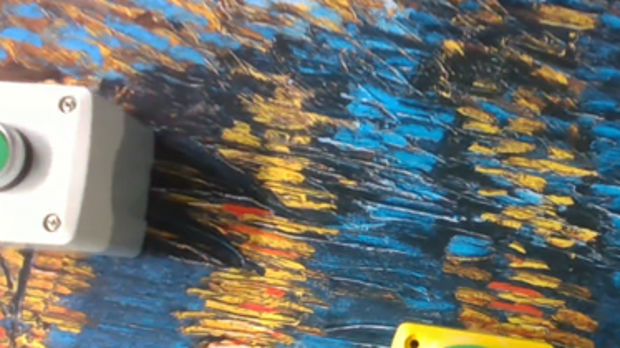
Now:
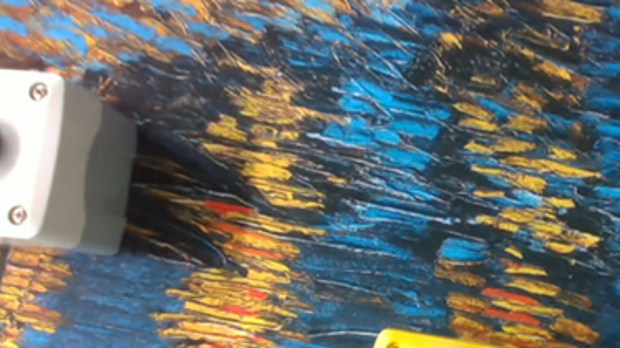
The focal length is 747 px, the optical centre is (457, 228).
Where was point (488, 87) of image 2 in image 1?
[489, 91]
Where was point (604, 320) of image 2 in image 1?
[603, 310]
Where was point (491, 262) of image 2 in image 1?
[496, 257]
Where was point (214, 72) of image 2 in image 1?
[227, 80]
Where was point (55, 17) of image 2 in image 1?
[70, 28]
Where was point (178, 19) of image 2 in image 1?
[190, 29]
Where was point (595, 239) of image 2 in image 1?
[594, 234]
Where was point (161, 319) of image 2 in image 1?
[183, 317]
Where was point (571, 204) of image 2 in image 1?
[570, 201]
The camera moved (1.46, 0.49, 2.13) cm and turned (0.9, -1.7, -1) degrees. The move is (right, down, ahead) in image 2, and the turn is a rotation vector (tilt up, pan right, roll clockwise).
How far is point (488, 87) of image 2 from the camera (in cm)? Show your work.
Match in image 1: (489, 91)
Lens distortion: small
With the camera's turn undone = (489, 91) rotated by (-0.9, 1.7, 1) degrees = (513, 104)
Parallax in x = 513 − 488 = 25 px
Pixels from centre = 513 − 457 = 56 px
Depth = (focal length × move right − pixels from centre × move ahead) / parallax = (747 × 1.46 − 56 × 2.13) / 25 = (1090.62 − 119.28) / 25 = 971.34 / 25 = 38.9 cm
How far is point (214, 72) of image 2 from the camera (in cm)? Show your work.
Match in image 1: (227, 80)
Lens distortion: small
With the camera's turn undone = (227, 80) rotated by (-0.9, 1.7, 1) degrees = (254, 90)
Parallax in x = 254 − 214 = 40 px
Pixels from centre = 254 − 457 = -203 px
Depth = (focal length × move right − pixels from centre × move ahead) / parallax = (747 × 1.46 − (-203) × 2.13) / 40 = (1090.62 − (-432.39)) / 40 = 1523.01 / 40 = 38.1 cm
